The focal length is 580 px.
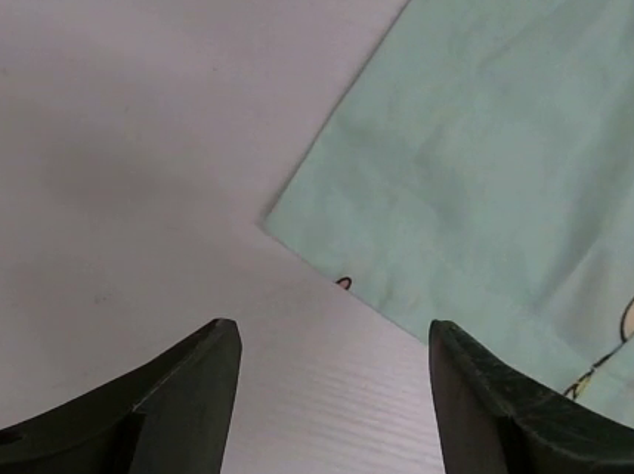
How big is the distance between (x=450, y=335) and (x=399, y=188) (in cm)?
7.3

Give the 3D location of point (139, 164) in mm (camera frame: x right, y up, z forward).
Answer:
(-56, 23, 189)

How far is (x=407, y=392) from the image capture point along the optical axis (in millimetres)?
203

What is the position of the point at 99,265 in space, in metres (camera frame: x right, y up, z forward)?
(-0.072, -0.010, 0.196)

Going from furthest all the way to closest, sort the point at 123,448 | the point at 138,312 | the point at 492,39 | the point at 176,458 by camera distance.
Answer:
1. the point at 138,312
2. the point at 492,39
3. the point at 176,458
4. the point at 123,448

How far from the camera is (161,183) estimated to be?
190 mm

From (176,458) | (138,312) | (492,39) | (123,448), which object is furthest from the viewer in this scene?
(138,312)

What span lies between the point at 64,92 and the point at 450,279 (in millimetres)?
136

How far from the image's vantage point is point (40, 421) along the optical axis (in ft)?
0.28

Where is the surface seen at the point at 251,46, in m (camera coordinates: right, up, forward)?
(-0.020, 0.058, 0.180)

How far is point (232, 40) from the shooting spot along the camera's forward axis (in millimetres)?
180

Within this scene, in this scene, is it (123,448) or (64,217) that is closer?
(123,448)

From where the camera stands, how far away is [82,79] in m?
0.18

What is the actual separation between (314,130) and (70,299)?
3.93 inches

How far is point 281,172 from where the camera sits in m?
0.19

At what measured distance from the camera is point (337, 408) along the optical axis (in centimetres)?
20.5

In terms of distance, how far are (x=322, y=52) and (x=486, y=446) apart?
0.13 meters

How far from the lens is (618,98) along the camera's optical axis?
0.588 feet

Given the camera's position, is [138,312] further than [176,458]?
Yes

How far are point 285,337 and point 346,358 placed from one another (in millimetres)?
22

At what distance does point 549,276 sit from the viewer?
0.631ft

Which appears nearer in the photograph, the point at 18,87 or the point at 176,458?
the point at 176,458

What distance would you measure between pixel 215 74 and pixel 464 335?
111 millimetres
